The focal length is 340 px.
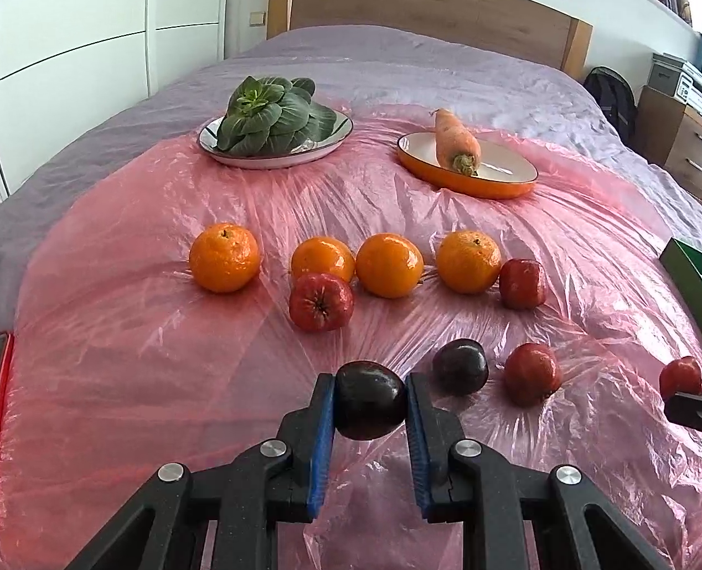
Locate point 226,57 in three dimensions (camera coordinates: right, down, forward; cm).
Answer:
(-68.2, -122.9, 144.9)

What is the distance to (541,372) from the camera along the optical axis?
14.8cm

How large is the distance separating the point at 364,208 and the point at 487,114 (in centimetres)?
50.0

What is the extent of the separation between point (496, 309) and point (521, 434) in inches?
3.52

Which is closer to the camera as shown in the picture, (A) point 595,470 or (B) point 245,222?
(A) point 595,470

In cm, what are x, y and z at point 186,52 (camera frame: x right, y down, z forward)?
(-72.8, -101.7, 110.1)

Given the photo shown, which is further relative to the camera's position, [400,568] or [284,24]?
[284,24]

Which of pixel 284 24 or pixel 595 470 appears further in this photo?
pixel 284 24

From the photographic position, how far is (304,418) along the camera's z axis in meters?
0.09

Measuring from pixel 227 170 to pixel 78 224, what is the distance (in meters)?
0.16

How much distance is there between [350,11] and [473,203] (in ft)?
4.92

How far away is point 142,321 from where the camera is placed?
0.17 m

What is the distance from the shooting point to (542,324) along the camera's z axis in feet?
0.62

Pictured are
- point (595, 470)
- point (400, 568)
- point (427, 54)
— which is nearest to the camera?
point (400, 568)

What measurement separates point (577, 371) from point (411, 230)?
15.4 centimetres

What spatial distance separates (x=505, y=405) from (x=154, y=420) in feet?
0.56

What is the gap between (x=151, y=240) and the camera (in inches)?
8.29

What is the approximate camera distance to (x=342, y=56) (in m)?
0.96

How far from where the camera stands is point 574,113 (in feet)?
2.89

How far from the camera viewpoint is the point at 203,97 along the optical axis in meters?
0.52

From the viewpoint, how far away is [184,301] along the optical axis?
0.613ft

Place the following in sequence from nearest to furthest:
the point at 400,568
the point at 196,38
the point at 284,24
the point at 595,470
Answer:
the point at 400,568
the point at 595,470
the point at 196,38
the point at 284,24

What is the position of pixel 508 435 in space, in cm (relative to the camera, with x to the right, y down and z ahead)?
(7.5, 7.2, 13.9)
